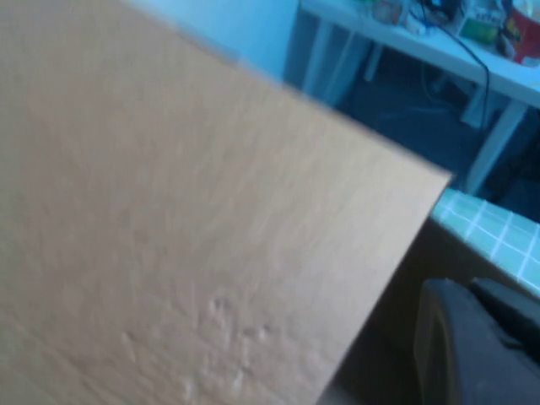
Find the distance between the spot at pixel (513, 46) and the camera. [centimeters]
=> 108.8 centimeters
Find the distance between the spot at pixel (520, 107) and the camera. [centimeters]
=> 104.5 centimeters
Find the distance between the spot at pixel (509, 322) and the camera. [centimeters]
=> 9.4 centimeters
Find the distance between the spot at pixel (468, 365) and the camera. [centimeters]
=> 7.9 centimeters
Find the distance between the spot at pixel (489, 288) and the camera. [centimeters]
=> 10.9 centimeters
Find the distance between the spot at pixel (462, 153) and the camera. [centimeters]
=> 186.3 centimeters
